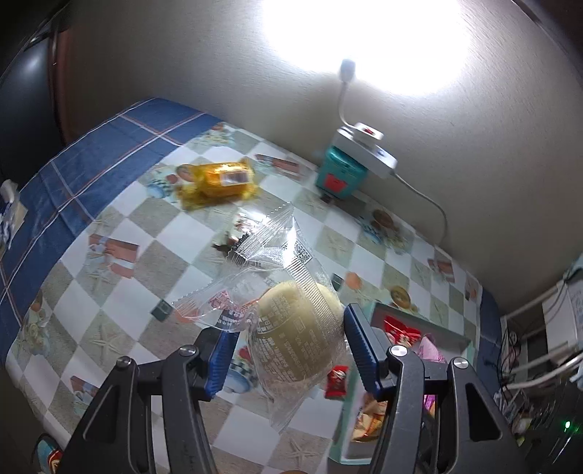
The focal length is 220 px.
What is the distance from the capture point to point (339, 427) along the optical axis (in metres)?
0.216

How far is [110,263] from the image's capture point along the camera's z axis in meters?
0.225

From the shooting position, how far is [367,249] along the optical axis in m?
0.386

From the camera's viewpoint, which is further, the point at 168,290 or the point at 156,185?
the point at 156,185

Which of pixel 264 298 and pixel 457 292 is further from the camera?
pixel 457 292

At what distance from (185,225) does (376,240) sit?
0.334 m

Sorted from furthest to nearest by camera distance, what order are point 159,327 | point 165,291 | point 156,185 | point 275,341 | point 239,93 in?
point 239,93
point 156,185
point 165,291
point 159,327
point 275,341

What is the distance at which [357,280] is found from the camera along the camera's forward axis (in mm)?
343

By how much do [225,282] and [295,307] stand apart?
0.109ft

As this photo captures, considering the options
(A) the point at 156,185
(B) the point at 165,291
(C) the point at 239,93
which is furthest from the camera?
(C) the point at 239,93

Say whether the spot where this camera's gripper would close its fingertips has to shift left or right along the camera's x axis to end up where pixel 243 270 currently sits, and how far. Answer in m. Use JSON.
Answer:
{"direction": "left", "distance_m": 0.021}

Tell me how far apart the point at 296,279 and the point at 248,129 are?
18.52 inches

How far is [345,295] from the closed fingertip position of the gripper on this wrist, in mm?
212

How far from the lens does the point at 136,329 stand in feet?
0.667

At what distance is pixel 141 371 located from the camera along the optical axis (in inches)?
2.41

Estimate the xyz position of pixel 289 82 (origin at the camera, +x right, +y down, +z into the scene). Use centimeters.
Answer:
(-0.3, -33.0, 34.9)

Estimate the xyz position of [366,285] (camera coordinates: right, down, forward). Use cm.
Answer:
(12.3, 5.6, 34.4)

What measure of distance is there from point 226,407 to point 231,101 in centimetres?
56.2

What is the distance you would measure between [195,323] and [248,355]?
0.236ft

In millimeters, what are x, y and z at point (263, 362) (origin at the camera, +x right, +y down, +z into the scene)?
(-12, 50, 91)

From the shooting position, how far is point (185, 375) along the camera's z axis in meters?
0.060

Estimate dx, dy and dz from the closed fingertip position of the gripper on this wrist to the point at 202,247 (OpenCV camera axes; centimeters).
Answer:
(-11.9, -4.0, 15.6)

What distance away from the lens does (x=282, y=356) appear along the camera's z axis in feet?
0.299

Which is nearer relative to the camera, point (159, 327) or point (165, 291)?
point (159, 327)

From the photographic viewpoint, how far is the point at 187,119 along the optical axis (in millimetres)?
422

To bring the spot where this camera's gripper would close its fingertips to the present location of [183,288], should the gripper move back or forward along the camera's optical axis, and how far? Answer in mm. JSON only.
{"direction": "forward", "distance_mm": 120}

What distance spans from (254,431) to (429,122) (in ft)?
1.766
